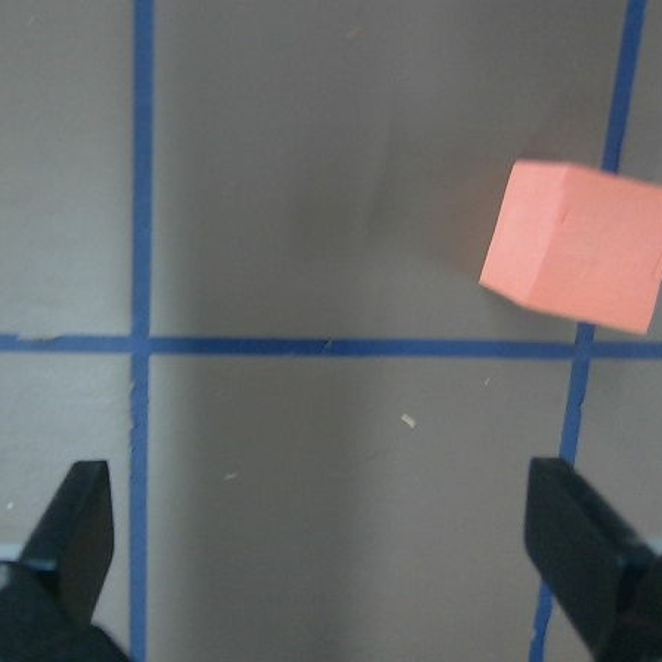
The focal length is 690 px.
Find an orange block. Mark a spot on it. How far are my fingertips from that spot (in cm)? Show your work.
Where the fingertips would meet: pixel (317, 472), depth ≈ 15.9 cm
Orange block: pixel (585, 237), depth ≈ 30.4 cm
Forward = object depth - fingertip depth = 30.4 - 15.9 = 14.5 cm
Right of the fingertips ≈ 12.9 cm
Down from the fingertips ≈ -6.9 cm
Distance = √(forward² + right² + down²) = √(14.5² + 12.9² + (-6.9)²) = 20.6 cm
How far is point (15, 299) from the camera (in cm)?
35.8
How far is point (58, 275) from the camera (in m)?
0.36
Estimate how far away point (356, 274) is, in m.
0.36
